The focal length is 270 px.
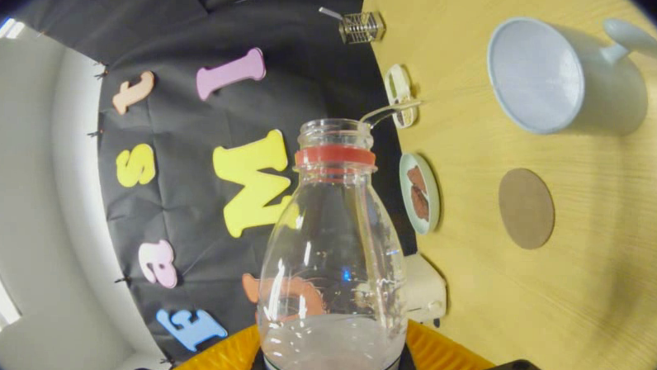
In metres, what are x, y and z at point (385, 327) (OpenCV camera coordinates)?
(0.020, 0.056, 0.081)

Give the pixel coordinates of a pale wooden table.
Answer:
(618, 301)

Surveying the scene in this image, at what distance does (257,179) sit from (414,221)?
20.69 inches

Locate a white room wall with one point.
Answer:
[40,235]

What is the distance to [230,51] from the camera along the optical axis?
0.874 m

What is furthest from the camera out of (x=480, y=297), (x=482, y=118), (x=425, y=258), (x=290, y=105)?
(x=290, y=105)

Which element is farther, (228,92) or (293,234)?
(228,92)

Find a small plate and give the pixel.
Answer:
(413, 168)

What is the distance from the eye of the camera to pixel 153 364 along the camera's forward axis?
0.931m

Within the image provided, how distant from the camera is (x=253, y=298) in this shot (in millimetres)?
895

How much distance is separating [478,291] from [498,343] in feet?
0.367

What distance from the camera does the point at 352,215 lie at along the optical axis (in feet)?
0.300

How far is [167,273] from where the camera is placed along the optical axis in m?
0.961

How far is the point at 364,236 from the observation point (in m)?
0.089

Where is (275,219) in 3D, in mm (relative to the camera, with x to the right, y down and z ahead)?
(-175, 126, 867)

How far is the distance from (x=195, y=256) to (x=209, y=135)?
1.749ft

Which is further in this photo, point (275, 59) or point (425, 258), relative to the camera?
point (275, 59)

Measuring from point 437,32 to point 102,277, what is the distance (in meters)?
2.019

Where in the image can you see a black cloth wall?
(189, 12)

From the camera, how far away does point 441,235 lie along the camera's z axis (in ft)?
1.732

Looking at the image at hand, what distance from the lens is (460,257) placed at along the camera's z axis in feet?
1.422
